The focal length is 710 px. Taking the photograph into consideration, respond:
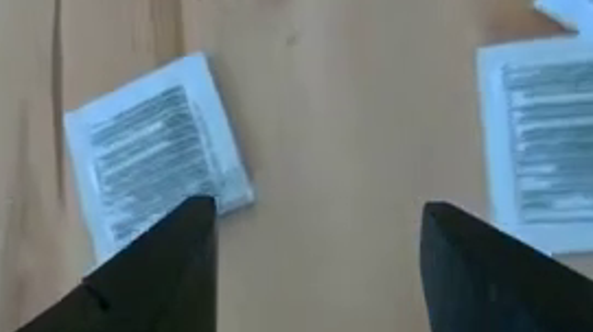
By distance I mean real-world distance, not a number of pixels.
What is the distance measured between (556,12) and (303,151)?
0.257 feet

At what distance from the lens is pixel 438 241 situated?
3.82 inches

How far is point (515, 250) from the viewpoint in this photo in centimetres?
9.0

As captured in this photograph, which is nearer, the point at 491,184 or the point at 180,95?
the point at 491,184

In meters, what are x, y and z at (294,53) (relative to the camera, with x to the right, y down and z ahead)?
(-0.001, -0.034, 0.208)

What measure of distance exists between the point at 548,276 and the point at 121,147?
15.6 centimetres

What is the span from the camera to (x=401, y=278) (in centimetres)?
18.9

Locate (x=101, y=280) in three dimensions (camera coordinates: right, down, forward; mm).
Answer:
(-21, 12, 77)

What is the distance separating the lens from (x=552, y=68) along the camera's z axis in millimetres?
189

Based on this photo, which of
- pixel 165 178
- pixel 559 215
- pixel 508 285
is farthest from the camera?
pixel 165 178

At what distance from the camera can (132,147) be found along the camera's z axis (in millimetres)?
213

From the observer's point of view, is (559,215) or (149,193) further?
(149,193)

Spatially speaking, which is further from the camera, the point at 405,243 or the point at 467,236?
the point at 405,243

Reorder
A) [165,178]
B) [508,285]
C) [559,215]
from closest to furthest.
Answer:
[508,285]
[559,215]
[165,178]

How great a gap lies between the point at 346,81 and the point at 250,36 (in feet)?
0.11

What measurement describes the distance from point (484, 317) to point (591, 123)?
116 mm

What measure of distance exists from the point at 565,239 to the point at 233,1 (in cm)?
11.6

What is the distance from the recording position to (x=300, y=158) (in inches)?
7.94

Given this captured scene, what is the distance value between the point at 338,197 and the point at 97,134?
7.8 centimetres

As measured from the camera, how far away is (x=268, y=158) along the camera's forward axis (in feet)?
0.67

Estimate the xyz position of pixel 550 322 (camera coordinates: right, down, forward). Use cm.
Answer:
(2.5, 1.5, 7.2)

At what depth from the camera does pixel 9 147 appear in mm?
225

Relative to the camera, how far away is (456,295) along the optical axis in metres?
0.09
